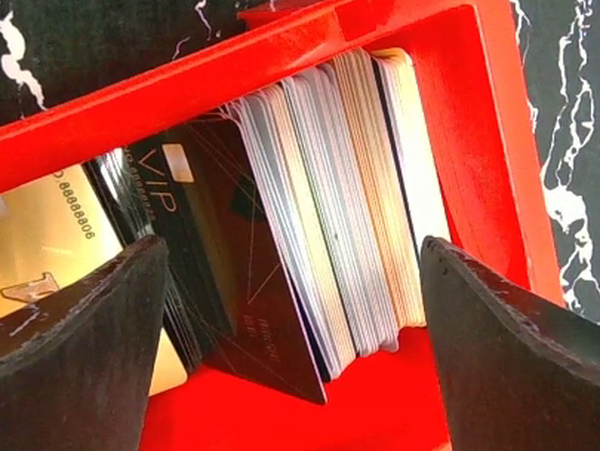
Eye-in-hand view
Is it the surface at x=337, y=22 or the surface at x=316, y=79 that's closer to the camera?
surface at x=337, y=22
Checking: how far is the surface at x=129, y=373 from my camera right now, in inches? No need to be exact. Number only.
5
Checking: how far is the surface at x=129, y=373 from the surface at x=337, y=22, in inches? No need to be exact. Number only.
3
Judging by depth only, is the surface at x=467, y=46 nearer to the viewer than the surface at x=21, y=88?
yes
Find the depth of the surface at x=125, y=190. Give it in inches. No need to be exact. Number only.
7
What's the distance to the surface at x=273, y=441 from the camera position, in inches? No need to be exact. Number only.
7
